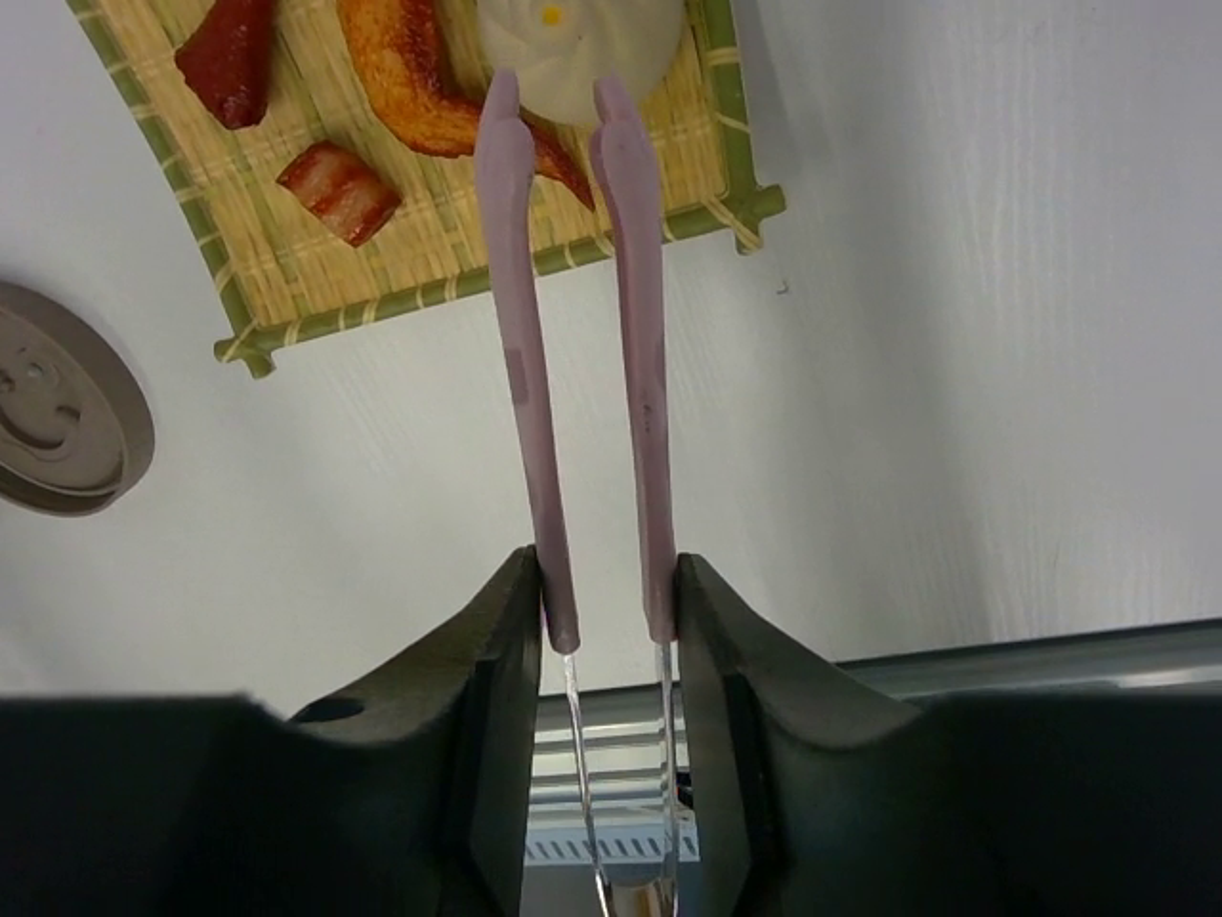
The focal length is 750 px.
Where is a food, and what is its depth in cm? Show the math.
Location: (333, 182)
Edges: (316, 217), (363, 164)
Span in pixels = sqrt((363 - 316)**2 + (217 - 164)**2) = 71 px
True span ~ 2.4 cm
Distance from the camera = focal length * true span / span in pixels = 750 * 2.4 / 71 = 25.4 cm
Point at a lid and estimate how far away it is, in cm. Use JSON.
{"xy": [73, 409], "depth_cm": 34.9}
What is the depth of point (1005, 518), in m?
0.301
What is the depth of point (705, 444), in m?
0.308
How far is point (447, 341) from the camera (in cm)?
30.2
